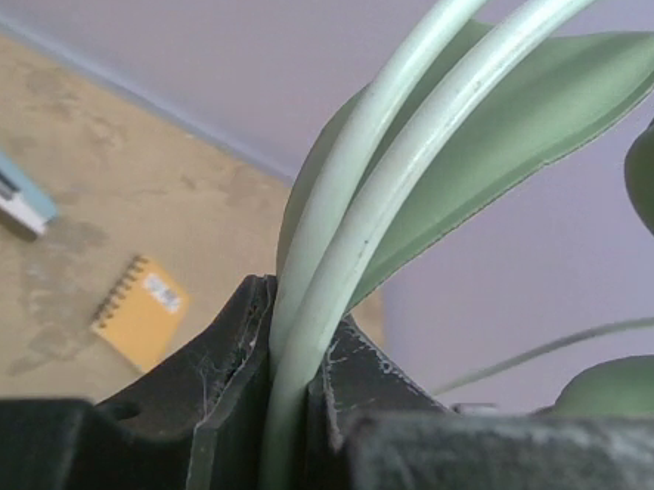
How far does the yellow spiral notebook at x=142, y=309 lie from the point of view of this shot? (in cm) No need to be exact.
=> 67
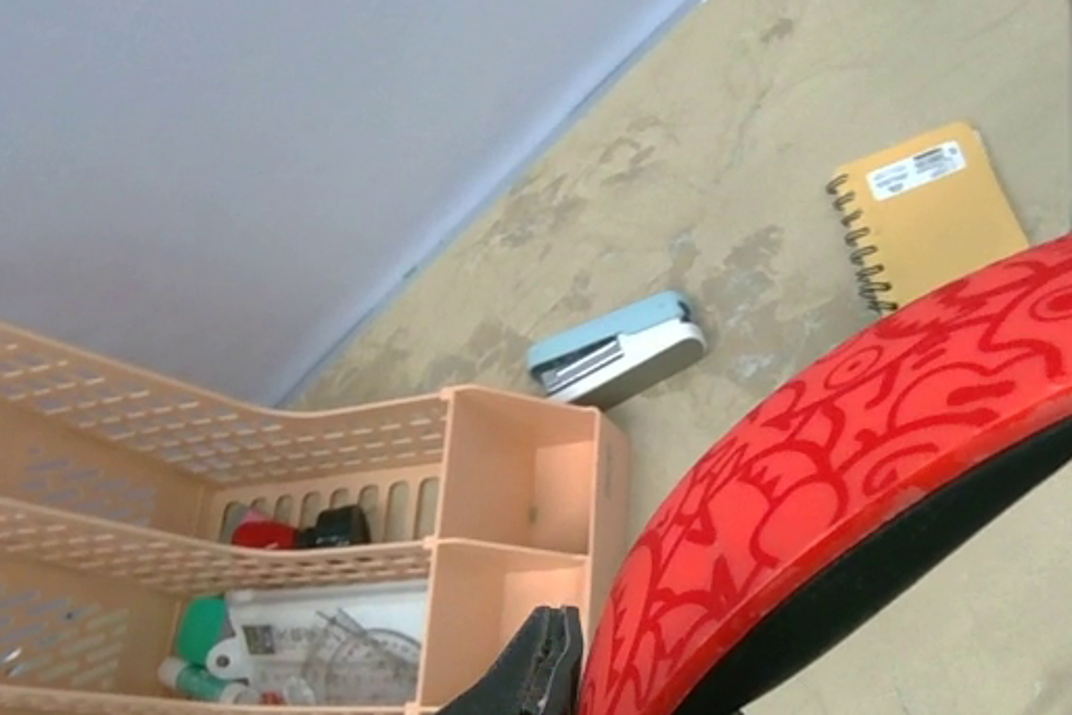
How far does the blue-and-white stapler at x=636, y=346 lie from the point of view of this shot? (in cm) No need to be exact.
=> 51
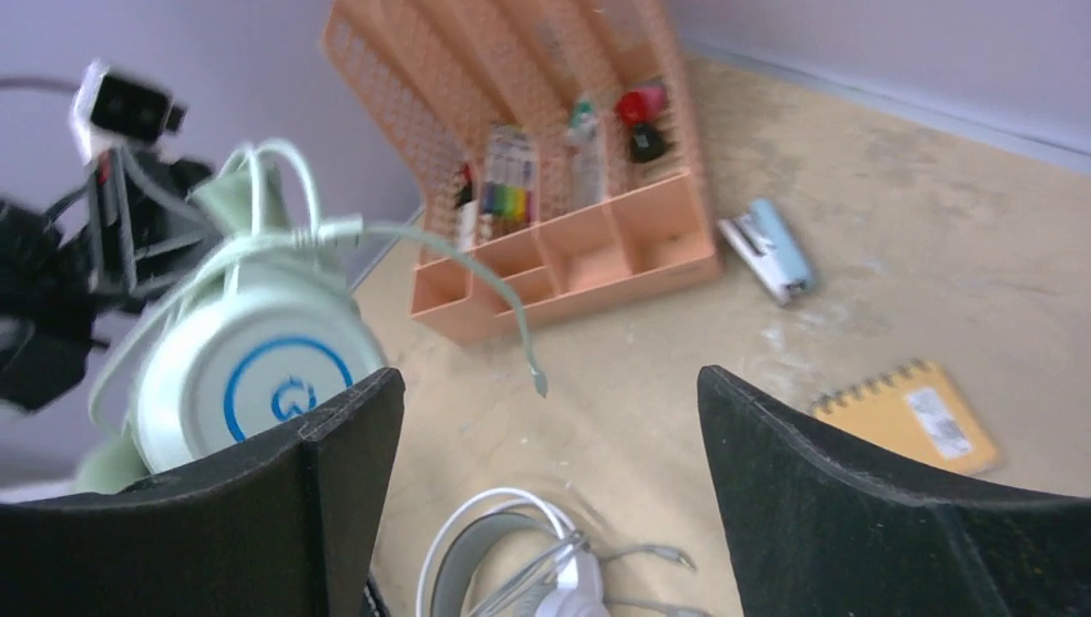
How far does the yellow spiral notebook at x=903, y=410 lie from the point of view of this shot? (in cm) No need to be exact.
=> 41
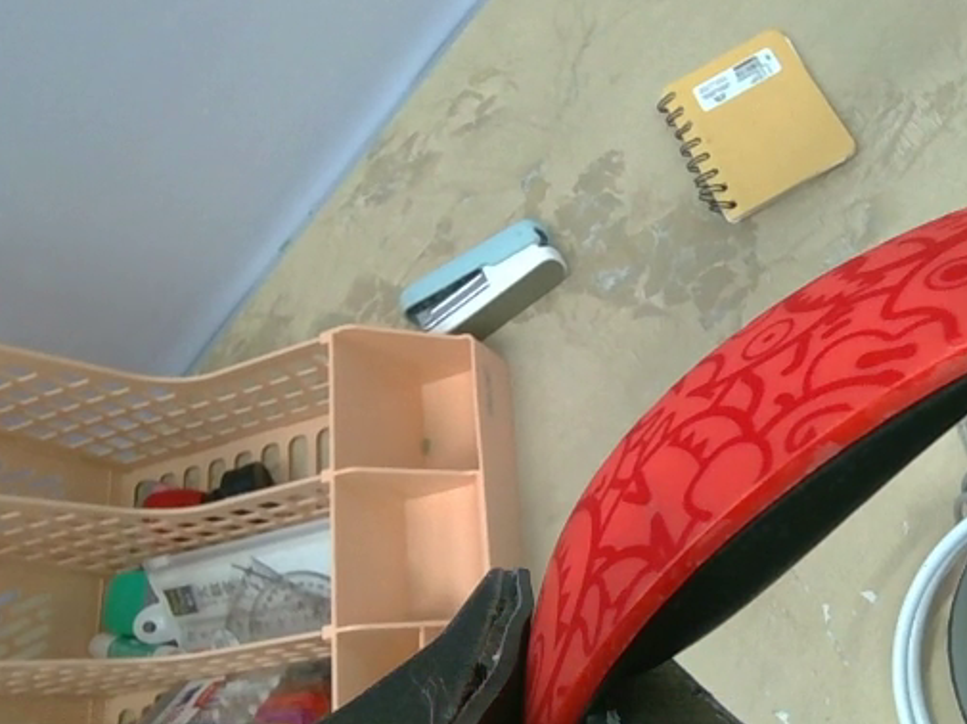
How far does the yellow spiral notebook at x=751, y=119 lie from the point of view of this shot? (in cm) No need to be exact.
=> 48
